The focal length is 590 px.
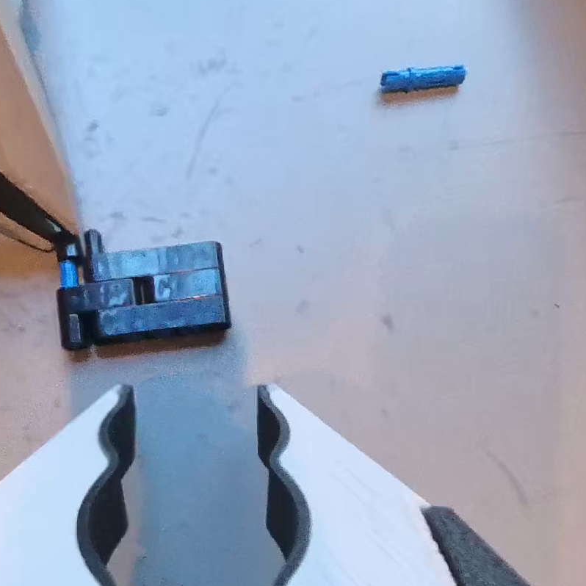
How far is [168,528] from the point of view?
0.147 meters

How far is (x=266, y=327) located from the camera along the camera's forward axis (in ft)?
0.567

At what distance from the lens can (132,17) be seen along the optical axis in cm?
20.3

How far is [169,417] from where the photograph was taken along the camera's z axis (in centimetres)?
15.9

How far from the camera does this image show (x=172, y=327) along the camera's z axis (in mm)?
161

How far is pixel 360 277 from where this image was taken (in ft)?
0.599

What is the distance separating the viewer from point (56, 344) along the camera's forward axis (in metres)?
0.162

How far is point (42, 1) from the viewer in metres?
0.201

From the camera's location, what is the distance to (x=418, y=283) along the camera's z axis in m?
0.184
